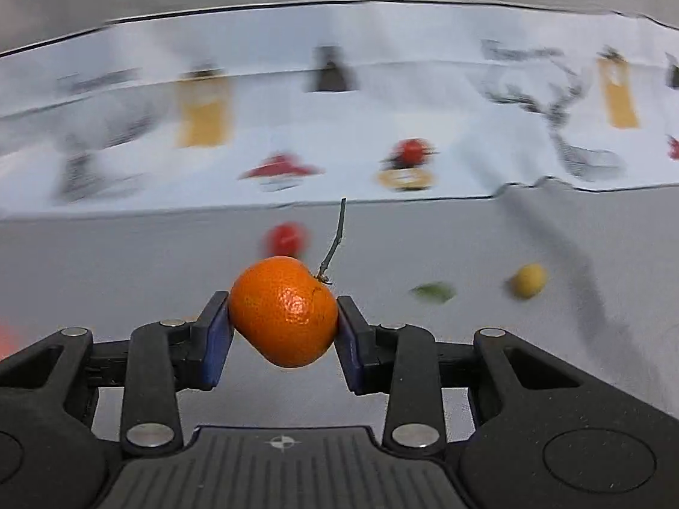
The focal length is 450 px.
[request] For a robot that picked up the yellow fruit at (x=530, y=278), which way would it carry it to reach the orange at (x=280, y=307), left or right in the frame?
[reply] Left.
[request] which direction does the yellow fruit at (x=530, y=278) need to be dragged to reach the red fruit at (x=289, y=237), right or left?
[reply] Left.
[request] In comparison to the orange at (x=280, y=307), how is the red fruit at (x=289, y=237) placed relative to the camera: closer or farther?
[reply] Farther.
[request] Is the orange at (x=280, y=307) too wide relative to a 2 cm gripper opening? Yes or no?
[reply] Yes.
